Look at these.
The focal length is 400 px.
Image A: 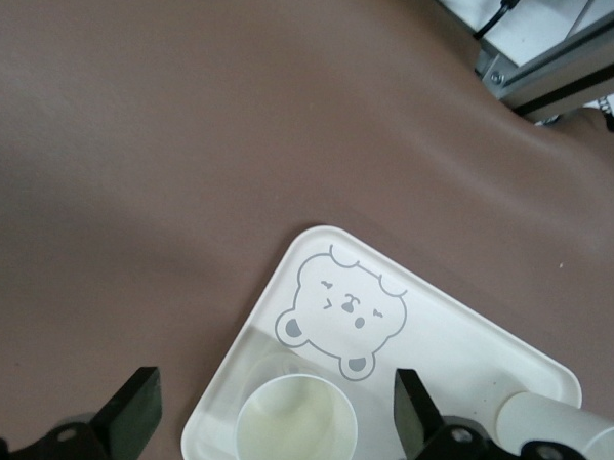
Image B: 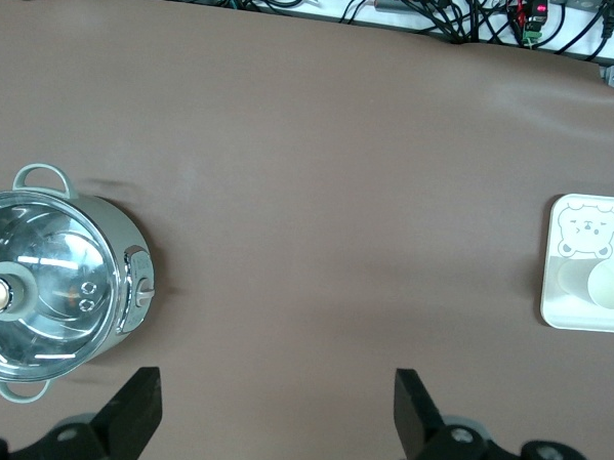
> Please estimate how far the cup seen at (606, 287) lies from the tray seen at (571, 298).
Somewhere around 0.088 m.
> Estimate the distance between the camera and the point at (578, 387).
0.659 m or so.
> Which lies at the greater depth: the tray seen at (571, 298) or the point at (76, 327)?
The tray seen at (571, 298), it's more distant.
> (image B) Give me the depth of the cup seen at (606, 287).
About 0.567 m from the camera.
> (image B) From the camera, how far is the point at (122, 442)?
The camera is 0.118 m from the point at (122, 442).
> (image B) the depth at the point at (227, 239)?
Maybe 0.630 m.
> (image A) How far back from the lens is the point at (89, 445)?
Maybe 0.101 m.
